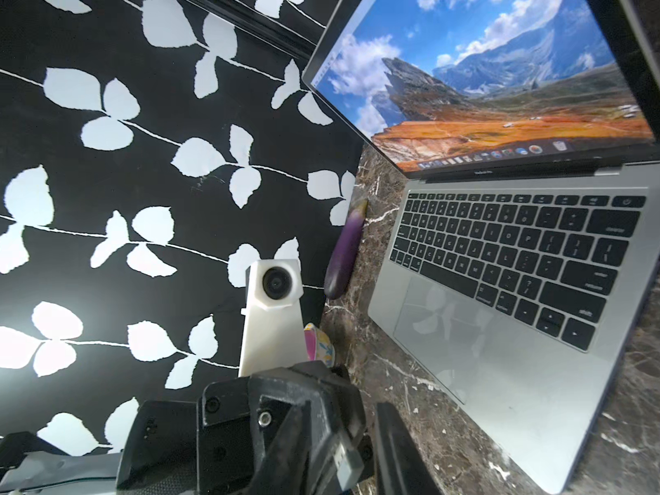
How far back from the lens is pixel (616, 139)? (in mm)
around 172mm
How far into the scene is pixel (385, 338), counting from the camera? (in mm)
around 406mm
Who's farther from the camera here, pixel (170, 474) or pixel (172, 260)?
pixel (172, 260)
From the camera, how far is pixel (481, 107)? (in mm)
around 219mm
